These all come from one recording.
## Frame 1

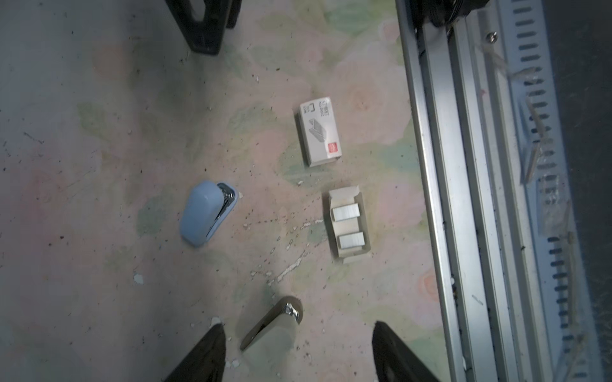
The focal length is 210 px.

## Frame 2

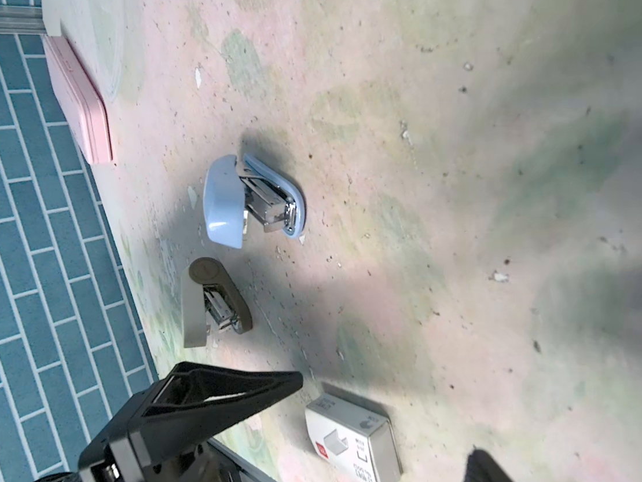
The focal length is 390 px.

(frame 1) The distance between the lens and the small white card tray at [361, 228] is 21 centimeters.
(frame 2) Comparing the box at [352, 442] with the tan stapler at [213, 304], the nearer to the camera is the box.
